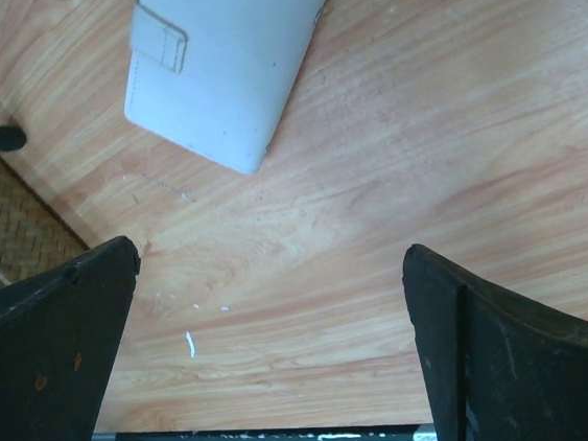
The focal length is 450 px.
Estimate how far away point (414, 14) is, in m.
0.18
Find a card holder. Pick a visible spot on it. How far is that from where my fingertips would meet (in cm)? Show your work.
Where the fingertips would meet: pixel (267, 247), depth ≈ 14.9 cm
Card holder: pixel (230, 1), depth ≈ 17.7 cm
Ahead = object depth − fingertip depth = 17.7 − 14.9 = 2.8 cm
Right of the fingertips ≈ -1.6 cm
Down from the fingertips ≈ -9.4 cm
Total distance = √(ahead² + right² + down²) = √(2.8² + (-1.6)² + (-9.4)²) = 9.9 cm
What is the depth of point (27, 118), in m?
0.30
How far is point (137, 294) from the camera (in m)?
0.37
